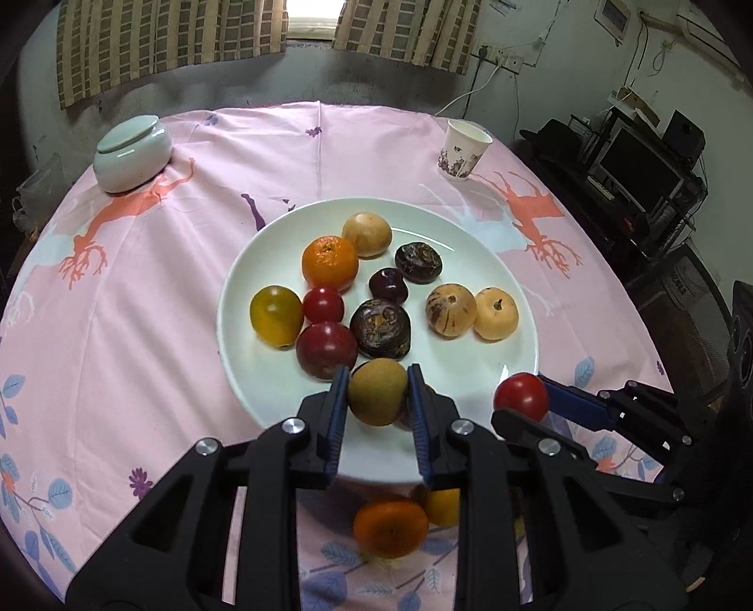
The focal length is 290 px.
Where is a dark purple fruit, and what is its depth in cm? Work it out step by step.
Position in the image: (388, 285)
Edges: (373, 295), (403, 281)
Span in the image = √((403 - 373)² + (295 - 281)²) = 33 px
True span ≈ 2.7 cm
Distance = focal length · true span / span in the image = 290 · 2.7 / 33 = 23.7 cm
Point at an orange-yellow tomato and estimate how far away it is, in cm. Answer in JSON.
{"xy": [276, 306], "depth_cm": 18.3}
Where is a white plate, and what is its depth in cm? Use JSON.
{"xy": [466, 368], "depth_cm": 22.2}
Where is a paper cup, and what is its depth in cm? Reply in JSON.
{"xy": [466, 143], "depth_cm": 35.0}
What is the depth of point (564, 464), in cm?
5.6
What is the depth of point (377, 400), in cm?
11.6
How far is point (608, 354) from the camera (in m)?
0.255
